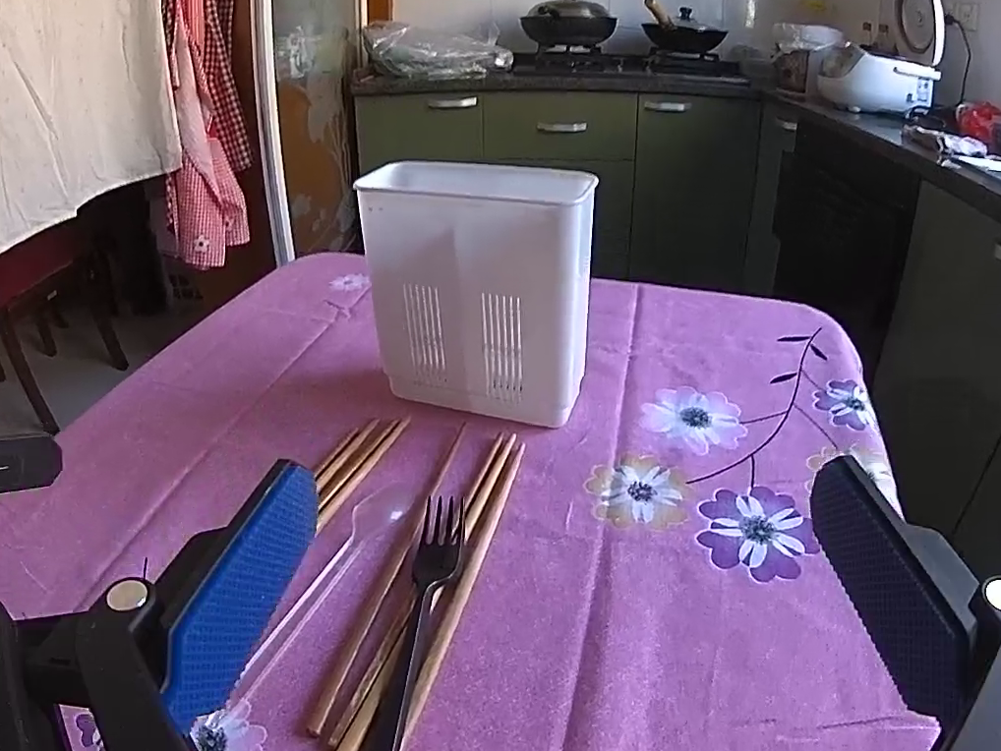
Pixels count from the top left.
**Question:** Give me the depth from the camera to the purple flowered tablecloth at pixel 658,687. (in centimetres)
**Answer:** Maybe 22.5 cm.

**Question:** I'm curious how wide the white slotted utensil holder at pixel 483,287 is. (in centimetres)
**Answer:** Just about 13.9 cm.

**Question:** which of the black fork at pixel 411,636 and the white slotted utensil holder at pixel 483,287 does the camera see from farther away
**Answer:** I think the white slotted utensil holder.

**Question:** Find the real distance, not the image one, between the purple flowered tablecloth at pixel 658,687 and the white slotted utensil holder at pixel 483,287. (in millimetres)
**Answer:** approx 237 mm

